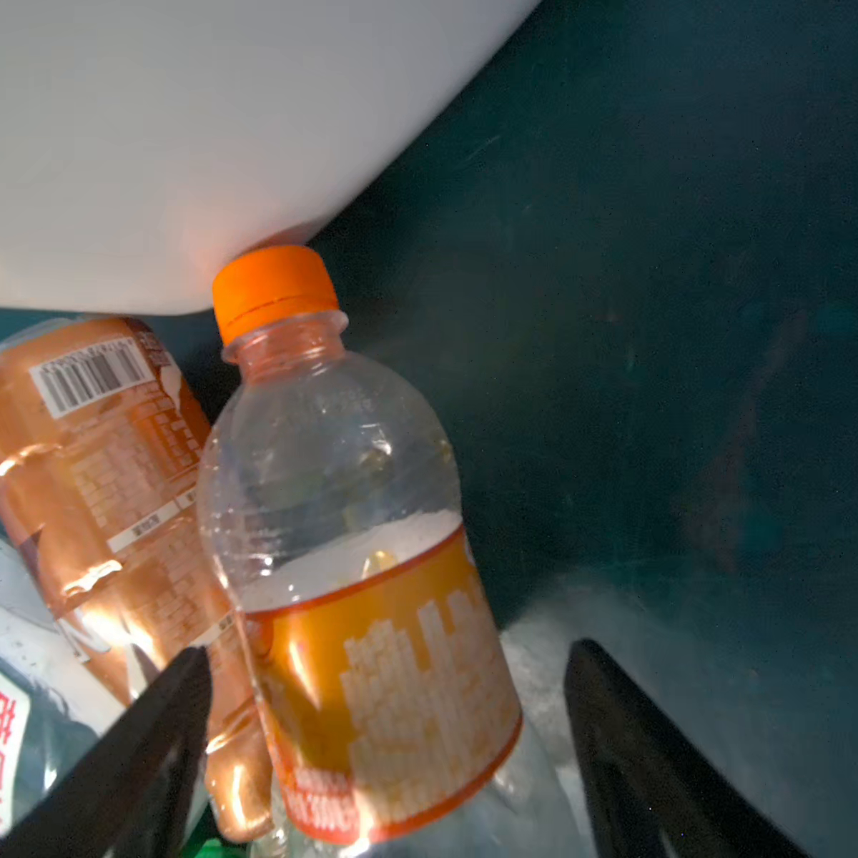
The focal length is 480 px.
Operator: Say how the jaws should travel, in their own frame, to arrive at the yellow cap at x=274, y=284.
[A] 0.021 meters left, then 0.059 meters up, then 0.049 meters forward
[B] 0.021 meters right, then 0.059 meters down, then 0.049 meters forward
[C] 0.021 meters left, then 0.059 meters down, then 0.049 meters forward
[D] 0.021 meters right, then 0.059 meters up, then 0.049 meters forward
Robot: A
